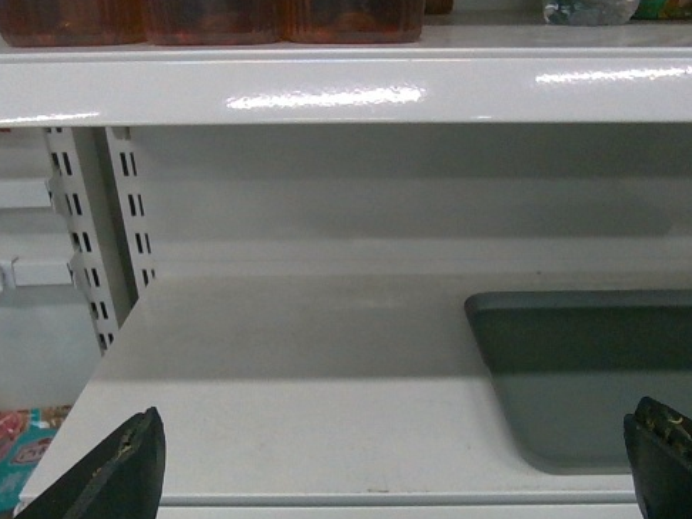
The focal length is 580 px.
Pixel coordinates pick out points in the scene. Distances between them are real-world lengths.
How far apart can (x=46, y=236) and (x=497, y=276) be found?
528 millimetres

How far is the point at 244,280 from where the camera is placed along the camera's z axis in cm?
68.4

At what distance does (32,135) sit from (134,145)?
0.337 feet

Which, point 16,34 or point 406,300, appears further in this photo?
point 406,300

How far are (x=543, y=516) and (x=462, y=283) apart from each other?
324mm

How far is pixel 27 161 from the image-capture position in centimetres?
62.3

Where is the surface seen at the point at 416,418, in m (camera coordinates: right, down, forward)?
(0.057, 0.131, 0.463)

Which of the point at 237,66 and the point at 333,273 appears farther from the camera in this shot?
the point at 333,273

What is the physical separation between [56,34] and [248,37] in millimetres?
94

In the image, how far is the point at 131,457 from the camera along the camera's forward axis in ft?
0.278

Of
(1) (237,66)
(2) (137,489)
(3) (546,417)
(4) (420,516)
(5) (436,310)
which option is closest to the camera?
(2) (137,489)

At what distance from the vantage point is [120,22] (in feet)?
0.943

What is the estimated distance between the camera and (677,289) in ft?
2.086

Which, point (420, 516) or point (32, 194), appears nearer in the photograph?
point (420, 516)

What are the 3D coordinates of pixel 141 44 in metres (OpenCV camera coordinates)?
(-0.100, -0.106, 0.288)

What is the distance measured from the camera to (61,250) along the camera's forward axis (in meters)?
0.672

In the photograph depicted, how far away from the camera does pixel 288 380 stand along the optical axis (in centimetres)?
51.3

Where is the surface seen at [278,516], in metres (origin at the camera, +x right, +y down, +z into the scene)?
(-0.047, 0.180, 0.389)

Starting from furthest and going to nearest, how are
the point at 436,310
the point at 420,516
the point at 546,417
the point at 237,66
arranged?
the point at 436,310, the point at 546,417, the point at 420,516, the point at 237,66

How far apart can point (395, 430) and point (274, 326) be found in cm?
19.6

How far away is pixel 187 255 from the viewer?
68.8cm

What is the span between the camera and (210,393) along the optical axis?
49.8cm

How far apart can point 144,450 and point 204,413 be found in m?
0.405
